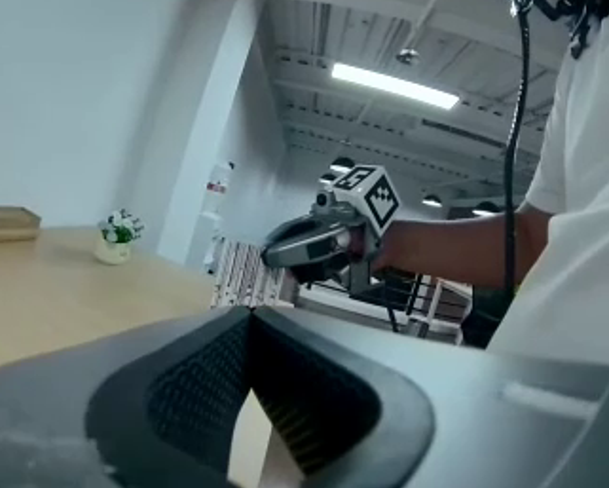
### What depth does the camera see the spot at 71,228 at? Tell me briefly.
The spot at 71,228 lies at roughly 987 mm from the camera.

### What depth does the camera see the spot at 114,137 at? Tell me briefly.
The spot at 114,137 lies at roughly 1082 mm from the camera.

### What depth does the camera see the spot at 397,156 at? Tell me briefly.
The spot at 397,156 lies at roughly 4244 mm from the camera.

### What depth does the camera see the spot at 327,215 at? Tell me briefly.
The spot at 327,215 lies at roughly 381 mm from the camera.

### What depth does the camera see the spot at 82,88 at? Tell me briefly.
The spot at 82,88 lies at roughly 776 mm from the camera.

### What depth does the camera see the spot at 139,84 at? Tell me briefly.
The spot at 139,84 lies at roughly 1087 mm from the camera.

